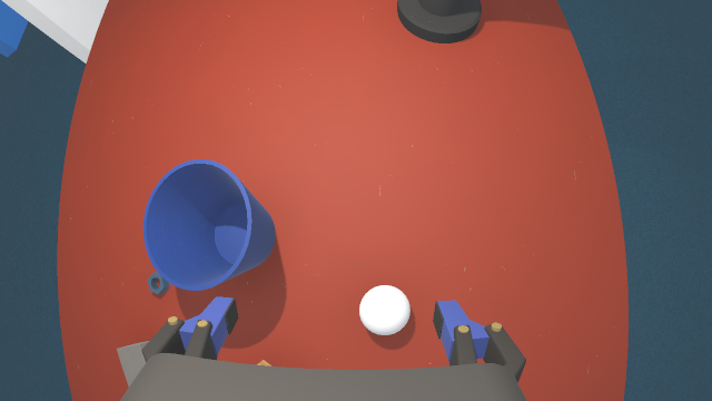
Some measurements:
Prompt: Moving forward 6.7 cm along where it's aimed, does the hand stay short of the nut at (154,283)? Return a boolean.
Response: True

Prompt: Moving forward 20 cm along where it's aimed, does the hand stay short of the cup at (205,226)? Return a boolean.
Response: False

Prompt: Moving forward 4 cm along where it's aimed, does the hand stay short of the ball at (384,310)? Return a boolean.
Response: True

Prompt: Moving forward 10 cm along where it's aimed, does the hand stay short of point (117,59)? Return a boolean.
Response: True

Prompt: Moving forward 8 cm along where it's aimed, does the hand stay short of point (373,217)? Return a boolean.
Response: True

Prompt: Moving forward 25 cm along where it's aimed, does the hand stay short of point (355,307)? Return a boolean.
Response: False

